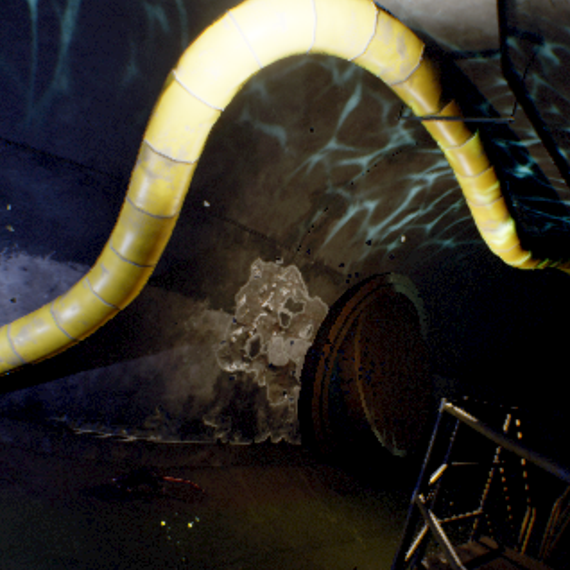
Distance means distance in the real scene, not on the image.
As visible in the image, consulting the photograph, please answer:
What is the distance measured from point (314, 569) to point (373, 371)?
3.23m

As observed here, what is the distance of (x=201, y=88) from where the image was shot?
4.02 meters

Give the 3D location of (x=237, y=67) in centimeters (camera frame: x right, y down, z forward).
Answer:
(-31, -144, 399)

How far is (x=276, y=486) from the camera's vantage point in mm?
7170

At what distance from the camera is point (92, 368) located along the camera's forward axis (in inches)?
228

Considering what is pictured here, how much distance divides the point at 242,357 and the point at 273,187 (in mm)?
2067

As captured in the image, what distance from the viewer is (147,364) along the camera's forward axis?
6.06 metres

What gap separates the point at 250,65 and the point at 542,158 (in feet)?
11.2

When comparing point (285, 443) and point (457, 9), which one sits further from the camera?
point (285, 443)

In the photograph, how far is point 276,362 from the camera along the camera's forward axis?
744 centimetres

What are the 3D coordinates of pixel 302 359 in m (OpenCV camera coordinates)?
(0.24, 1.05, 7.81)

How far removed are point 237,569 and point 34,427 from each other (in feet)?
7.80

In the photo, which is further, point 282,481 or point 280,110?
point 282,481

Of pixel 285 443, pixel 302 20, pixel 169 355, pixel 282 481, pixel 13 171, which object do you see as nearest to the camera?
pixel 302 20

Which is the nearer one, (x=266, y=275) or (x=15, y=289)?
(x=15, y=289)

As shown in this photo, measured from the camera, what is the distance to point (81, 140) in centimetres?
557

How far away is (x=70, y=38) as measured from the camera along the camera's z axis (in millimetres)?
5176

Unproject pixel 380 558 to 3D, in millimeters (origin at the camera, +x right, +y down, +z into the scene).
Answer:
(1153, 3292, 6589)

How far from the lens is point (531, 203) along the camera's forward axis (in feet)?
24.0

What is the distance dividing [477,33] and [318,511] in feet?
18.4

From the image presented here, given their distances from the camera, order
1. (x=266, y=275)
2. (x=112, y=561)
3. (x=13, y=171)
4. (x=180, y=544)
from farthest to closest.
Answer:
(x=266, y=275) > (x=13, y=171) > (x=180, y=544) > (x=112, y=561)

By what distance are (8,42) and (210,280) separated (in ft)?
9.18

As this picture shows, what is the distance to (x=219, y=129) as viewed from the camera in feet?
18.8
